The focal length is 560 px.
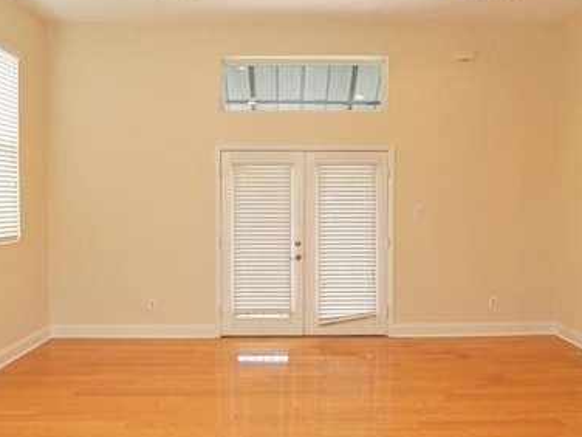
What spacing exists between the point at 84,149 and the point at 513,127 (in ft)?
14.8

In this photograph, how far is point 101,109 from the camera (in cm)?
585

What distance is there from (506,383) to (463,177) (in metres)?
2.29

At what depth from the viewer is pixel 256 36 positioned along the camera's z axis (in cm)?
582

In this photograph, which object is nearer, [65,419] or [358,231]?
[65,419]

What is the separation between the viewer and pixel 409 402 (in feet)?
13.4

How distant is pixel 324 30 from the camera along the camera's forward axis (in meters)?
5.83

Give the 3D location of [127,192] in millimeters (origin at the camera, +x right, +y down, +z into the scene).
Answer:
(-1704, -269, 5874)

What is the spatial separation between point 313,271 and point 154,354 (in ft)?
5.88

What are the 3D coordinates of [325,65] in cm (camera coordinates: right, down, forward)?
(37, -162, 596)

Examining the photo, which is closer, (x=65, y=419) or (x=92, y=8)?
(x=65, y=419)

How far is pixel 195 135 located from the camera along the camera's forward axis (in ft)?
19.3

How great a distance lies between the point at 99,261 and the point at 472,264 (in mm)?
3937

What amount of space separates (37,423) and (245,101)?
3620 millimetres

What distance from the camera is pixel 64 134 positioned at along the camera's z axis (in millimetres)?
5842

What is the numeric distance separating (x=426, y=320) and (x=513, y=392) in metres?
1.76

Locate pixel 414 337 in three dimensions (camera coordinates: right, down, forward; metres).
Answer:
(1.29, 1.24, 5.96)

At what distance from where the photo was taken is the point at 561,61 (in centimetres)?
587

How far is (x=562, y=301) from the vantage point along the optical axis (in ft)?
19.4

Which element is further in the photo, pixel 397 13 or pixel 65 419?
pixel 397 13

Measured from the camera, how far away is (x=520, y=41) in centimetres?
593
